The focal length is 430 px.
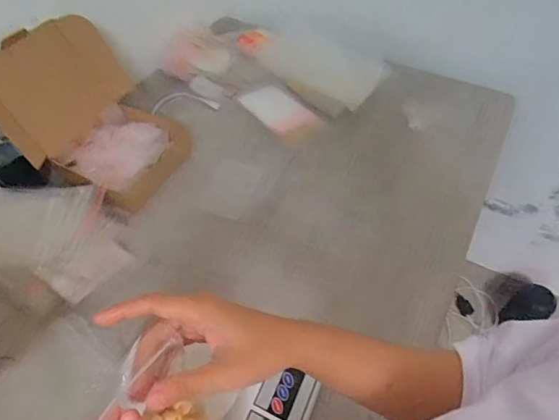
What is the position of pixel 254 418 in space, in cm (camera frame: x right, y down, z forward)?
(-2.8, 22.9, 47.3)

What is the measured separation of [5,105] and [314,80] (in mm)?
652

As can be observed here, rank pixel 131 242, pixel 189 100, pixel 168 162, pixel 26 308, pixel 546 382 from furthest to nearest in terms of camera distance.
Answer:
pixel 189 100 > pixel 168 162 > pixel 131 242 > pixel 26 308 > pixel 546 382

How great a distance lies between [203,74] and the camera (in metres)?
0.862

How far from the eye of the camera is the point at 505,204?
1251 millimetres

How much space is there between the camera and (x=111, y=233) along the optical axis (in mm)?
615

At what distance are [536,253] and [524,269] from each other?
0.076m

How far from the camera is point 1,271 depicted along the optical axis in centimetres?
55.7

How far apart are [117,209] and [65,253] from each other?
0.318 ft

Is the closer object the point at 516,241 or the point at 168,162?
the point at 168,162

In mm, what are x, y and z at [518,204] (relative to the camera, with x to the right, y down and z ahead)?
(674, -16, 1241)

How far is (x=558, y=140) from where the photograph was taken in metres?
1.054

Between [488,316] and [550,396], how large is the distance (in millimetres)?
1383

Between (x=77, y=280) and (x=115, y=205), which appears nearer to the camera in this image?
(x=77, y=280)

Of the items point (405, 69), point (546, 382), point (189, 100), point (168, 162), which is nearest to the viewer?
point (546, 382)

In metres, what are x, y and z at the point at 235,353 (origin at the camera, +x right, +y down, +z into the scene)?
(-0.031, 0.099, 0.295)

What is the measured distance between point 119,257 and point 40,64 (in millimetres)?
339

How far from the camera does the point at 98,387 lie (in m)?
0.487

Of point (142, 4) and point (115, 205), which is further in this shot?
point (142, 4)

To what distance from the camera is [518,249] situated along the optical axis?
133.8 cm

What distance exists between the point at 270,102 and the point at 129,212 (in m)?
0.360

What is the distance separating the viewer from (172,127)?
2.474 feet

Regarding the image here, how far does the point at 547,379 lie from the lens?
24.4 cm
